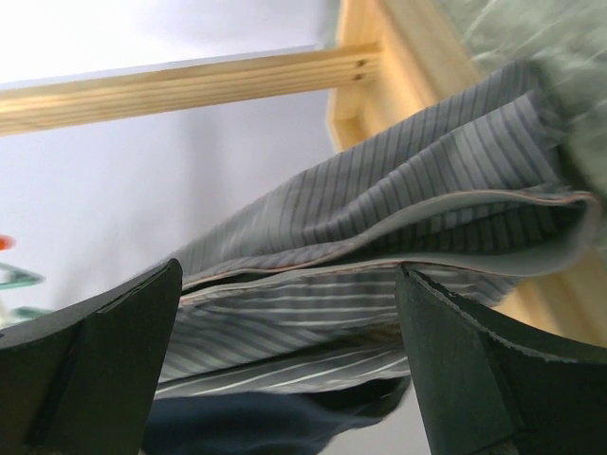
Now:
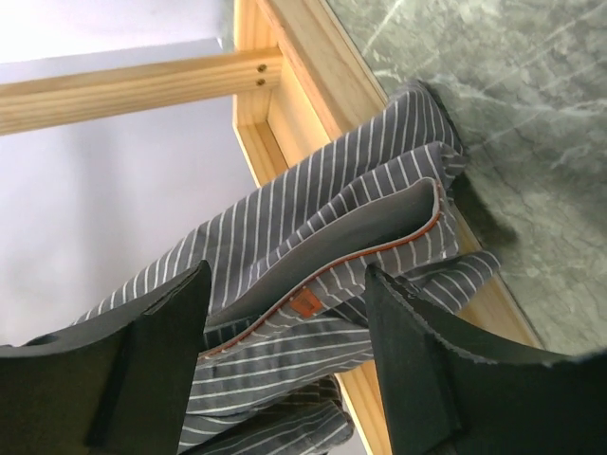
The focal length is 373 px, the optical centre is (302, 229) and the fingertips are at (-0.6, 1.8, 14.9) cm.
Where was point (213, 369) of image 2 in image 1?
[306, 289]
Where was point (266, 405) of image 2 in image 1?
[353, 328]
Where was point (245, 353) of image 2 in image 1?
[334, 278]
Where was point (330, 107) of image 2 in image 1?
[429, 86]
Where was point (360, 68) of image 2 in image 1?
[462, 52]
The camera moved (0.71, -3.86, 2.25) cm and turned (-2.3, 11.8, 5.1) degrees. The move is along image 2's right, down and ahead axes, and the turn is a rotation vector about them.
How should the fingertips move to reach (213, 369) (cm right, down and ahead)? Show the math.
Match in image 1: (306, 289)
Lens distortion: small
With the camera's turn undone = (306, 289) rotated by (2.3, -11.8, -5.1) degrees = (233, 277)
Shift in y = 277 - 369 = -92 px
Pixels from centre = 277 - 229 = 48 px
Depth = (focal length * move down - pixels from centre * move ahead) / shift = (373 * (-3.86) - 48 * 2.25) / (-92) = (-1439.78 - 108) / (-92) = -1547.78 / (-92) = 16.8 cm
Right of the camera = (x - centre x) * depth / focal length = (213 - 302) * 16.8 / 373 = -4.0 cm
Down from the camera = (y - centre y) * depth / focal length = (369 - 229) * 16.8 / 373 = 6.3 cm
From the fingertips = (right, down, depth) - fingertips = (-4.0, 6.3, 16.8) - (-0.6, 1.8, 14.9) = (-3.4, 4.5, 1.9) cm
If I closed now, would that point be between the fingertips? no
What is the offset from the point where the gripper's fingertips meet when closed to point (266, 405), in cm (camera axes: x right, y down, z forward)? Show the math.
Match in image 1: (353, 328)
Lens distortion: small
With the camera's turn undone = (353, 328) rotated by (2.3, -11.8, -5.1) degrees = (284, 310)
Shift in y = 310 - 405 = -95 px
Pixels from centre = 310 - 229 = 81 px
Depth = (focal length * move down - pixels from centre * move ahead) / shift = (373 * (-3.86) - 81 * 2.25) / (-95) = (-1439.78 - 182.25) / (-95) = -1622.03 / (-95) = 17.1 cm
Right of the camera = (x - centre x) * depth / focal length = (266 - 302) * 17.1 / 373 = -1.7 cm
Down from the camera = (y - centre y) * depth / focal length = (405 - 229) * 17.1 / 373 = 8.1 cm
From the fingertips = (right, down, depth) - fingertips = (-1.7, 8.1, 17.1) - (-0.6, 1.8, 14.9) = (-1.1, 6.3, 2.2) cm
If I closed now, would that point be between the fingertips? no
